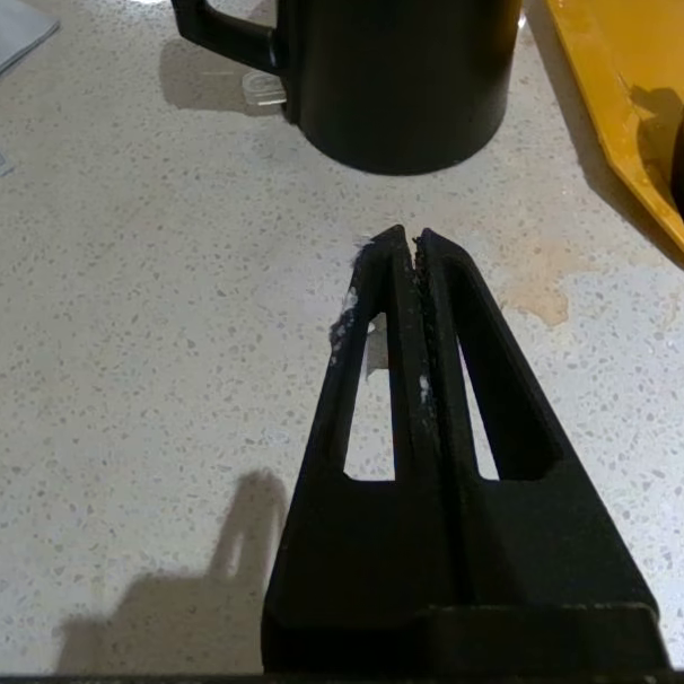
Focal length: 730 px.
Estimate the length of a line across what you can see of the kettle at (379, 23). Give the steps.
Actual size ≈ 17.5 cm
Opposite edges: (176, 23), (517, 23)
Size in pixels = 517 − 176 = 341 px
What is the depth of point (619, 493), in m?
0.326
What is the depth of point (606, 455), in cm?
33.5
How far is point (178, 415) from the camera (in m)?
0.348
